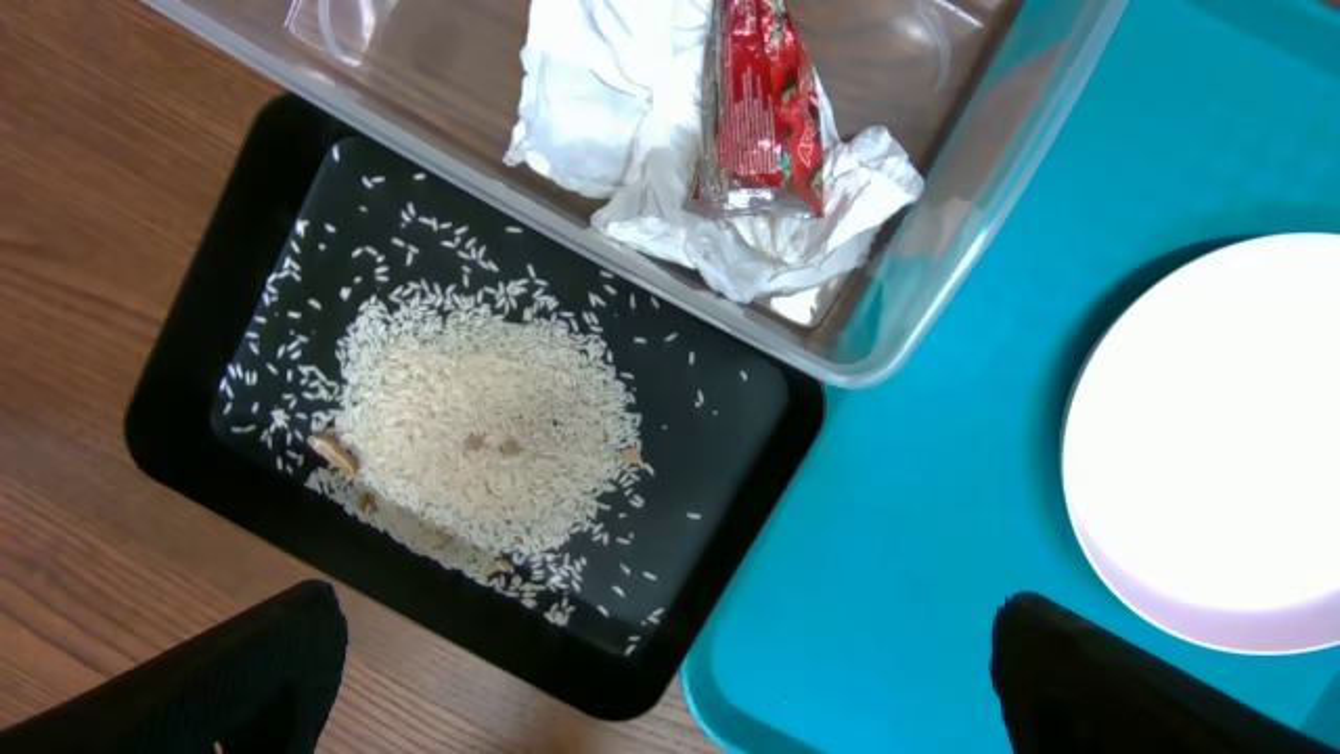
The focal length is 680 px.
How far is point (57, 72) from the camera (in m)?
0.32
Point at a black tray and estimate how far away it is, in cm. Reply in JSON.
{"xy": [574, 662], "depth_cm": 33.1}
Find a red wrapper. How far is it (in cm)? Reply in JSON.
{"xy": [761, 170], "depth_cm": 26.7}
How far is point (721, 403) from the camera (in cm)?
32.3
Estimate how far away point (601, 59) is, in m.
0.30
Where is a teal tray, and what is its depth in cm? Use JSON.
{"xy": [918, 526], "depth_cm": 32.7}
